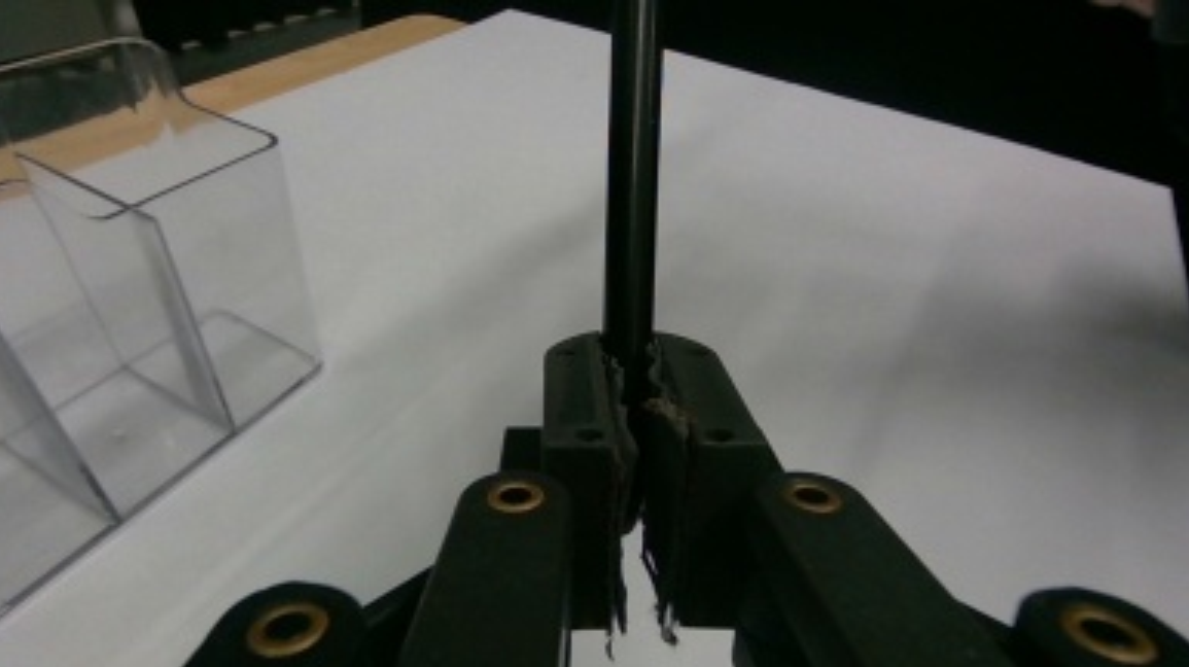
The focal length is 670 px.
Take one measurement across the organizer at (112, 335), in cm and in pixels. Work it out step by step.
Real size ≈ 14.0 cm
Edge pixels: (114, 41), (114, 526)
Size in pixels = 526 - 41 = 485 px
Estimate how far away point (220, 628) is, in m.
0.06
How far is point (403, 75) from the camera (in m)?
0.46
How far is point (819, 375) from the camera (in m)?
0.27
